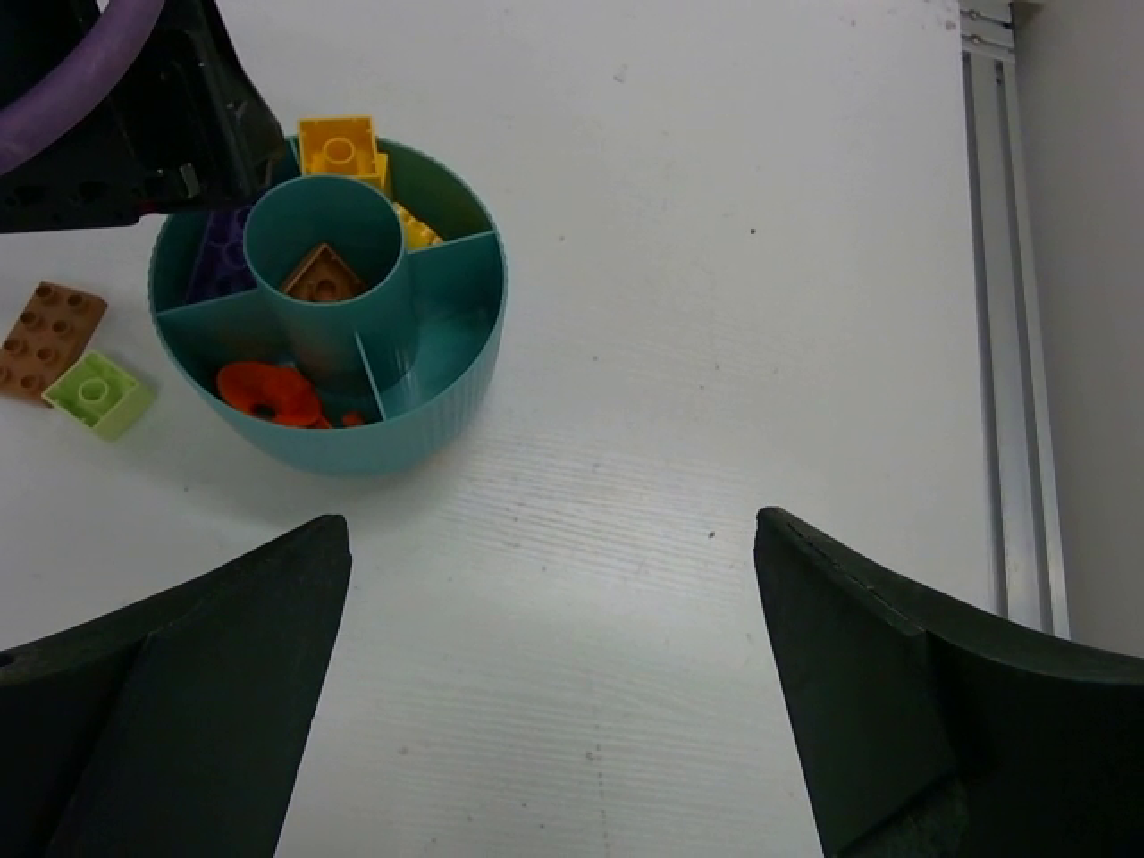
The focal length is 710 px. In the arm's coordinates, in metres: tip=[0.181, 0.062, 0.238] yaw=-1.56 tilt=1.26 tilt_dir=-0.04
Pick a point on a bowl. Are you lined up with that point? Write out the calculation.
Bowl: at (420, 415)
Where the gripper would land if it went straight down: (498, 635)
Error right in the picture ≈ -0.039 m
Error up in the picture ≈ 0.080 m
Picture right, in the arm's axes = (cos(yaw), sin(yaw)) = (cos(-1.56), sin(-1.56)) = (0.011, -1.000)
Picture up, in the arm's axes = (-sin(yaw), cos(yaw)) = (1.000, 0.011)
Move = error right × picture right + error up × picture up = -0.039 × (0.011, -1.000) + 0.080 × (1.000, 0.011) = (0.080, 0.040) m
Goal = tip + move = (0.181, 0.062) + (0.080, 0.040) = (0.261, 0.102) m
Distance to move = √(0.080² + 0.040²) = 0.089 m
Lined up (within 0.02 m)? 0.089 ≥ 0.02, so no
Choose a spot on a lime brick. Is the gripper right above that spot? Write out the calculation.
Lime brick: at (99, 390)
Where the gripper would land if it went straight down: (498, 635)
Error right in the picture ≈ -0.202 m
Error up in the picture ≈ 0.113 m
Picture right, in the arm's axes = (cos(yaw), sin(yaw)) = (cos(-1.56), sin(-1.56)) = (0.011, -1.000)
Picture up, in the arm's axes = (-sin(yaw), cos(yaw)) = (1.000, 0.011)
Move = error right × picture right + error up × picture up = -0.202 × (0.011, -1.000) + 0.113 × (1.000, 0.011) = (0.111, 0.203) m
Goal = tip + move = (0.181, 0.062) + (0.111, 0.203) = (0.292, 0.265) m
Distance to move = √(0.111² + 0.203²) = 0.231 m
Lined up (within 0.02 m)? 0.231 ≥ 0.02, so no
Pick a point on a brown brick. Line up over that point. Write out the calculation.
Brown brick: at (326, 272)
Where the gripper would land if it went straight down: (498, 635)
Error right in the picture ≈ -0.087 m
Error up in the picture ≈ 0.152 m
Picture right, in the arm's axes = (cos(yaw), sin(yaw)) = (cos(-1.56), sin(-1.56)) = (0.011, -1.000)
Picture up, in the arm's axes = (-sin(yaw), cos(yaw)) = (1.000, 0.011)
Move = error right × picture right + error up × picture up = -0.087 × (0.011, -1.000) + 0.152 × (1.000, 0.011) = (0.151, 0.089) m
Goal = tip + move = (0.181, 0.062) + (0.151, 0.089) = (0.332, 0.151) m
Distance to move = √(0.151² + 0.089²) = 0.175 m
Lined up before moving (within 0.02 m)? 0.175 ≥ 0.02, so no
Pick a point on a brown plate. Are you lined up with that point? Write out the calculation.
Brown plate: at (50, 336)
Where the gripper would land if it went straight down: (498, 635)
Error right in the picture ≈ -0.233 m
Error up in the picture ≈ 0.144 m
Picture right, in the arm's axes = (cos(yaw), sin(yaw)) = (cos(-1.56), sin(-1.56)) = (0.011, -1.000)
Picture up, in the arm's axes = (-sin(yaw), cos(yaw)) = (1.000, 0.011)
Move = error right × picture right + error up × picture up = -0.233 × (0.011, -1.000) + 0.144 × (1.000, 0.011) = (0.141, 0.235) m
Goal = tip + move = (0.181, 0.062) + (0.141, 0.235) = (0.322, 0.297) m
Distance to move = √(0.141² + 0.235²) = 0.274 m
Lined up (within 0.02 m)? 0.274 ≥ 0.02, so no
